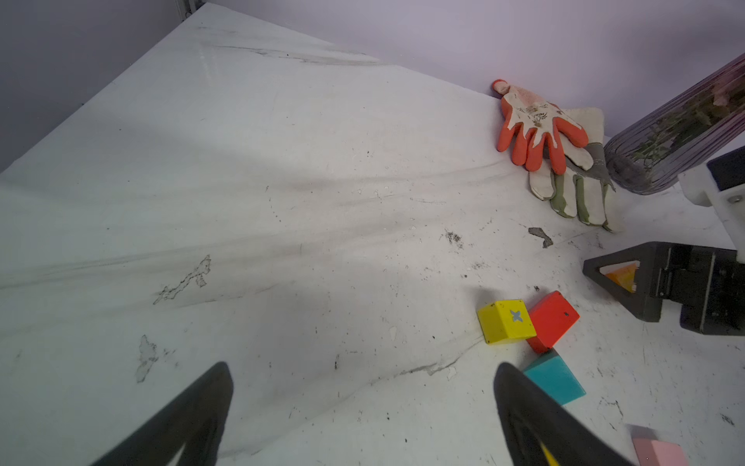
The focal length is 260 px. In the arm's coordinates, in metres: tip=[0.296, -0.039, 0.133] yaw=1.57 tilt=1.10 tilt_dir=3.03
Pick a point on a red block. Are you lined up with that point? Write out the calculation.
Red block: at (555, 316)
Going straight down, the gripper lands at: (328, 406)
Error right in the image ≈ 0.208 m
Error up in the image ≈ 0.068 m
Image right, in the arm's axes = (cos(yaw), sin(yaw)) = (cos(1.57), sin(1.57)) = (0.001, 1.000)
Image up, in the arm's axes = (-sin(yaw), cos(yaw)) = (-1.000, 0.001)
Move = error right × image right + error up × image up = 0.208 × (0.001, 1.000) + 0.068 × (-1.000, 0.001) = (-0.068, 0.208) m
Goal = tip + move = (0.296, -0.039) + (-0.068, 0.208) = (0.228, 0.169) m
Length of the move = √((-0.068)² + 0.208²) = 0.219 m
Lined up (within 0.02 m)? 0.219 ≥ 0.02, so no
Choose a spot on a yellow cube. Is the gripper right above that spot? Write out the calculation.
Yellow cube: at (505, 322)
Going straight down, the gripper lands at: (328, 406)
Error right in the image ≈ 0.139 m
Error up in the image ≈ 0.054 m
Image right, in the arm's axes = (cos(yaw), sin(yaw)) = (cos(1.57), sin(1.57)) = (0.001, 1.000)
Image up, in the arm's axes = (-sin(yaw), cos(yaw)) = (-1.000, 0.001)
Move = error right × image right + error up × image up = 0.139 × (0.001, 1.000) + 0.054 × (-1.000, 0.001) = (-0.054, 0.139) m
Goal = tip + move = (0.296, -0.039) + (-0.054, 0.139) = (0.242, 0.100) m
Length of the move = √((-0.054)² + 0.139²) = 0.149 m
Lined up (within 0.02 m)? 0.149 ≥ 0.02, so no
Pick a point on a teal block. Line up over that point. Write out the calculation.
Teal block: at (549, 372)
Going straight down, the gripper lands at: (328, 406)
Error right in the image ≈ 0.175 m
Error up in the image ≈ 0.021 m
Image right, in the arm's axes = (cos(yaw), sin(yaw)) = (cos(1.57), sin(1.57)) = (0.001, 1.000)
Image up, in the arm's axes = (-sin(yaw), cos(yaw)) = (-1.000, 0.001)
Move = error right × image right + error up × image up = 0.175 × (0.001, 1.000) + 0.021 × (-1.000, 0.001) = (-0.021, 0.175) m
Goal = tip + move = (0.296, -0.039) + (-0.021, 0.175) = (0.275, 0.136) m
Length of the move = √((-0.021)² + 0.175²) = 0.176 m
Lined up already (within 0.02 m)? 0.176 ≥ 0.02, so no
